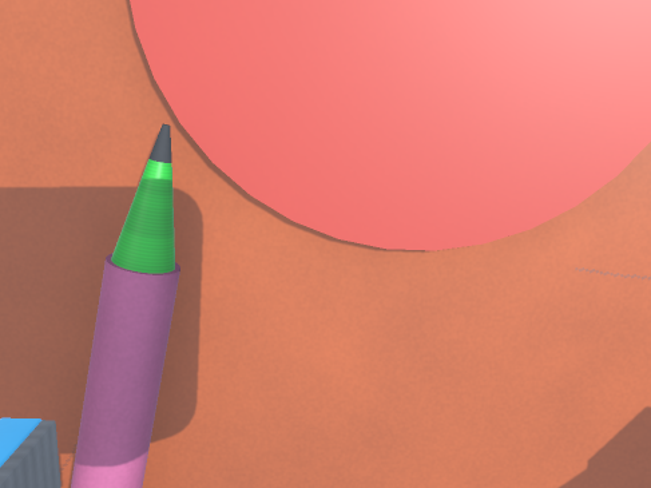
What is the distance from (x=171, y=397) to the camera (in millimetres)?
141

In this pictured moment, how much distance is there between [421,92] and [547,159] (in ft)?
0.078

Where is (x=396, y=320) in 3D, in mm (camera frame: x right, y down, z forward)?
(13, 14, 135)

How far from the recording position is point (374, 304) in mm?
135

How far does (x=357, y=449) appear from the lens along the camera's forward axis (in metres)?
0.141

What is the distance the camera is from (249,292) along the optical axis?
0.136 metres

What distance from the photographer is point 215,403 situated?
141mm

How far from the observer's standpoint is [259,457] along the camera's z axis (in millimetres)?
143

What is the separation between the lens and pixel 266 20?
4.78 inches

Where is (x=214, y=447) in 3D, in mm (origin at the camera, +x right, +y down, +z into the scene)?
(-21, 38, 143)

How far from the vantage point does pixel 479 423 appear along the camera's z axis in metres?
0.139
